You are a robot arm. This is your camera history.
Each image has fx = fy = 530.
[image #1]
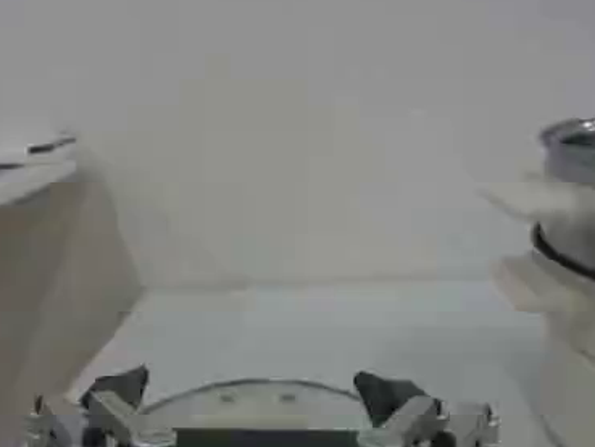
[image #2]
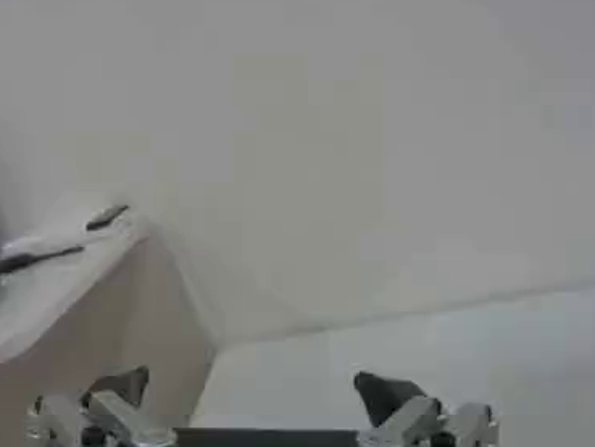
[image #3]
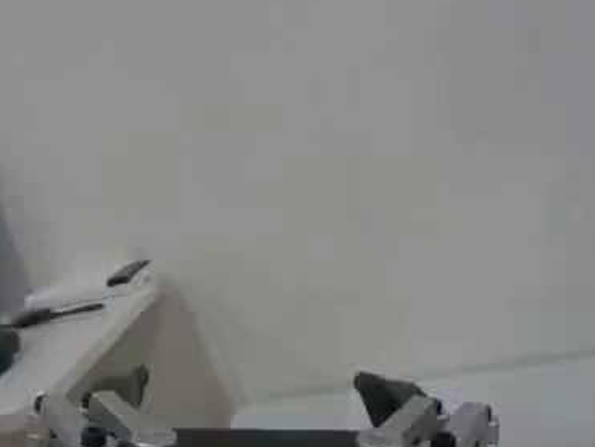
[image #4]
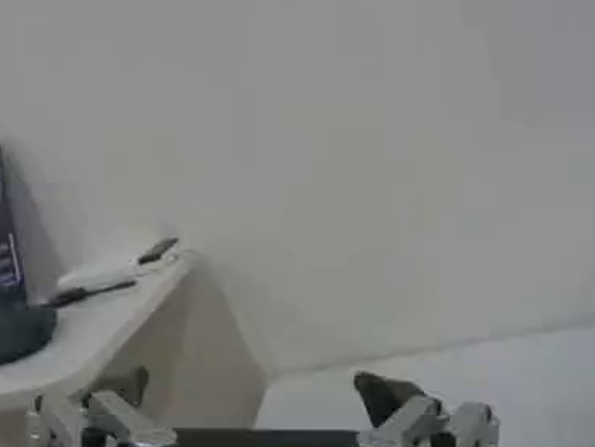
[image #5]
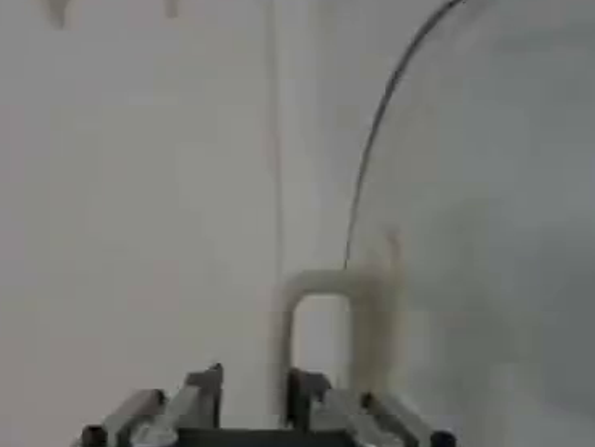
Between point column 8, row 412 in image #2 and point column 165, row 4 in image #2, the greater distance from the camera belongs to point column 8, row 412 in image #2.
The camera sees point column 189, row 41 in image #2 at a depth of 26 in.
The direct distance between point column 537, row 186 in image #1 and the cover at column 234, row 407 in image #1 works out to 12 in.
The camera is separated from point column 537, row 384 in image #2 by 21 in.
